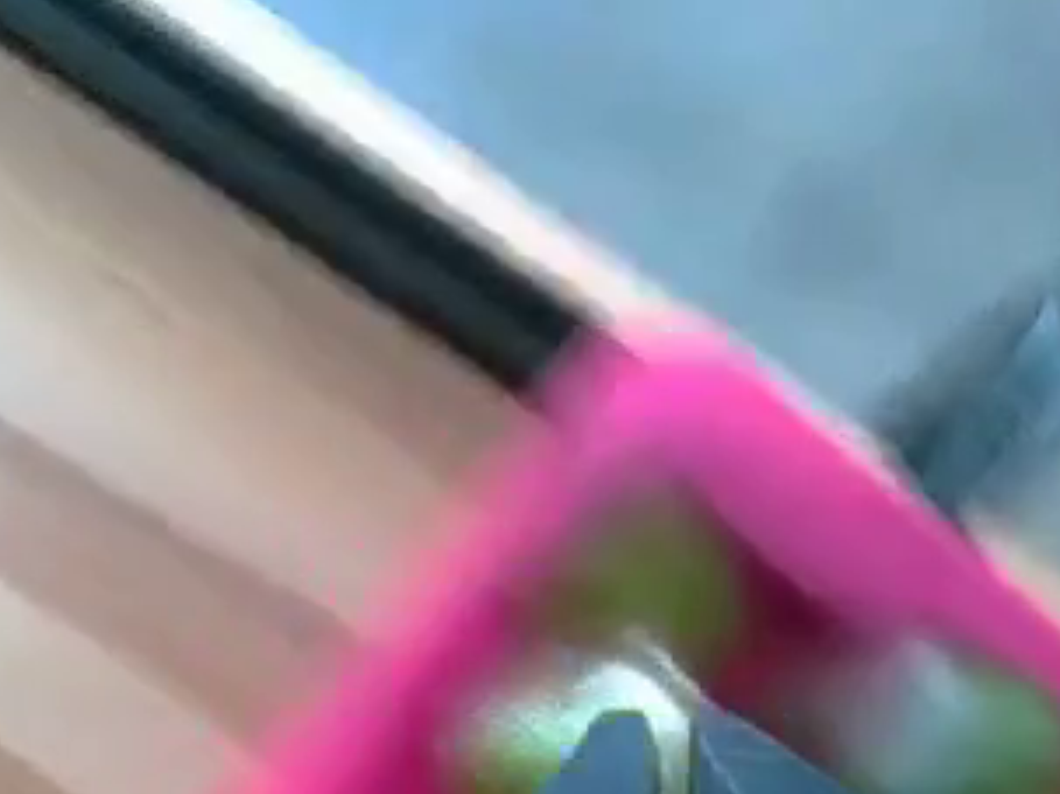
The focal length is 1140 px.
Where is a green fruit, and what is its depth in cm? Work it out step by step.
Position in the image: (648, 582)
Endpoints: (638, 631), (667, 497)
Span in the image = √((667 - 638)² + (631 - 497)²) = 137 px
Physical span ≈ 2.6 cm
Distance from the camera = focal length · physical span / span in the image = 1140 · 2.6 / 137 = 21.6 cm
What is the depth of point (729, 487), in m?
0.213
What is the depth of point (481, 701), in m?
0.187
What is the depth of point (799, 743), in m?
0.199
